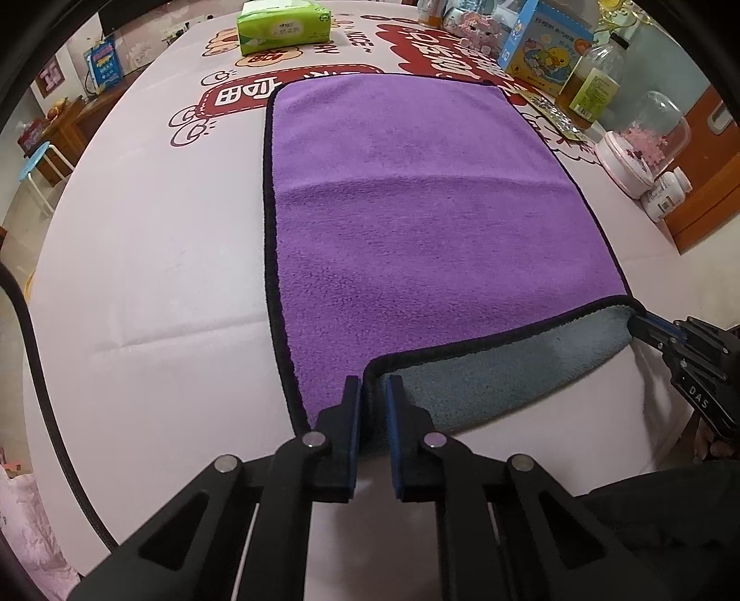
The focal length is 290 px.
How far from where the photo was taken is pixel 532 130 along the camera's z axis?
9.43 inches

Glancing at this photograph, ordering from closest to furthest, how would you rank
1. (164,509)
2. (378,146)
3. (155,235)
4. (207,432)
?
(164,509) < (207,432) < (155,235) < (378,146)

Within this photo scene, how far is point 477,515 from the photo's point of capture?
48 millimetres

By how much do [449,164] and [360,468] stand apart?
21.6 cm

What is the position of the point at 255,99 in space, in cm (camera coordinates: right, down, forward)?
(-11.4, -21.6, 20.9)

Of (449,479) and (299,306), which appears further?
(299,306)

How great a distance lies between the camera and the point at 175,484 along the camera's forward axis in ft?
0.366

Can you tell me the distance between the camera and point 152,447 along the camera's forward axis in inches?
4.56

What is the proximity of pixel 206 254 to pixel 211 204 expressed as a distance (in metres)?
0.042

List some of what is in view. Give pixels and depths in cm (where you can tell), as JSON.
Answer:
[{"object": "green tissue pack", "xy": [282, 23]}, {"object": "grey underside", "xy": [500, 370], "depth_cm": 14.0}, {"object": "purple towel", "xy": [407, 198], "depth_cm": 17.7}]

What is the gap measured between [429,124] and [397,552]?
31.8 cm

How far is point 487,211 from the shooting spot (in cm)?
18.4

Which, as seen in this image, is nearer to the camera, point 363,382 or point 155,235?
point 363,382

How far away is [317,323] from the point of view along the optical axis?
14.5cm

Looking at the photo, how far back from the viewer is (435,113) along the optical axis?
0.218 meters

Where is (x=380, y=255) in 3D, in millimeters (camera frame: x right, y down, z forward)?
(7, -33, 161)

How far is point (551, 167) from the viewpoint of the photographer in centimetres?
22.1

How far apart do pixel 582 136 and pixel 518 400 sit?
1.355 feet
